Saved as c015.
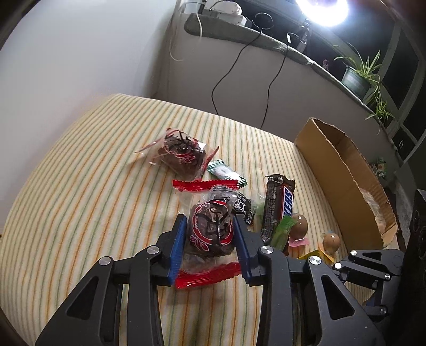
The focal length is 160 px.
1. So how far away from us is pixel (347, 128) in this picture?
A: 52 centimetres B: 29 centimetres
A
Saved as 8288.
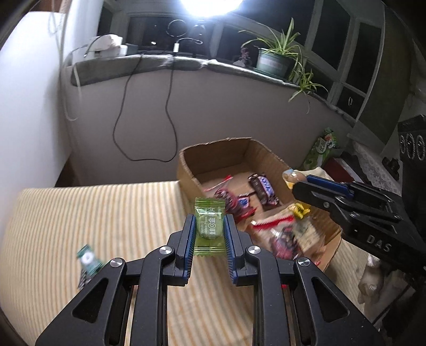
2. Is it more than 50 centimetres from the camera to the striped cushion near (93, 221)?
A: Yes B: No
B
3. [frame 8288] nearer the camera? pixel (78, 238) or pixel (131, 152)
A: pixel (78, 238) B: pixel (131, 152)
A
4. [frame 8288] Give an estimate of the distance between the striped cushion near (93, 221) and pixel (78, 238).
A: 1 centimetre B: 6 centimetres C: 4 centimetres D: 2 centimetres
C
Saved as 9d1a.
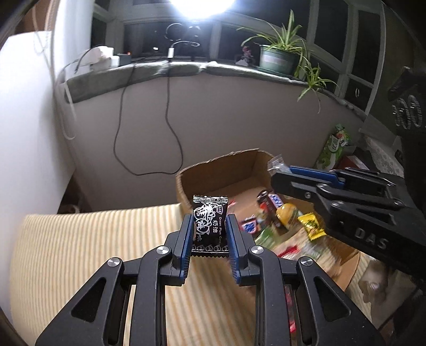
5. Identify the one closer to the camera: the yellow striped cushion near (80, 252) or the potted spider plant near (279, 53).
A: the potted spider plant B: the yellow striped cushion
B
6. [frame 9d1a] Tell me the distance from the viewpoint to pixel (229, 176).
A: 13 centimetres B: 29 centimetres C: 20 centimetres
B
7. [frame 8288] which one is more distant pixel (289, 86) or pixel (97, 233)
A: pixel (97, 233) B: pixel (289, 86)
B
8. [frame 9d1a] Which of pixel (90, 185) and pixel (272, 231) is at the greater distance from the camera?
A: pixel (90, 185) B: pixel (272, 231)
A
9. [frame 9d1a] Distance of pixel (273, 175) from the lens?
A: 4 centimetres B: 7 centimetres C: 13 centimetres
C
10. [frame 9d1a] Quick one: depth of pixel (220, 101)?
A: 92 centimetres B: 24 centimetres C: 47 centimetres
C
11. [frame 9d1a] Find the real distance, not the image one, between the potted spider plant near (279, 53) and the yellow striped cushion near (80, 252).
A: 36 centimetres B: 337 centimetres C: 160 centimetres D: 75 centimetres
D
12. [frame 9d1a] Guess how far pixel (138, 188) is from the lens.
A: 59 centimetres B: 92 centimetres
A
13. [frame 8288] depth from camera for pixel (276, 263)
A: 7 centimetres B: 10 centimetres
A
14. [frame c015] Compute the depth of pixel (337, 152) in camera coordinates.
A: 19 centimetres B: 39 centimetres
A
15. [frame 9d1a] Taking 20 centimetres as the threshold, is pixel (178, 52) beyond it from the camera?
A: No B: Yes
B
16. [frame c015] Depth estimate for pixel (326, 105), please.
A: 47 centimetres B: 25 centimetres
A
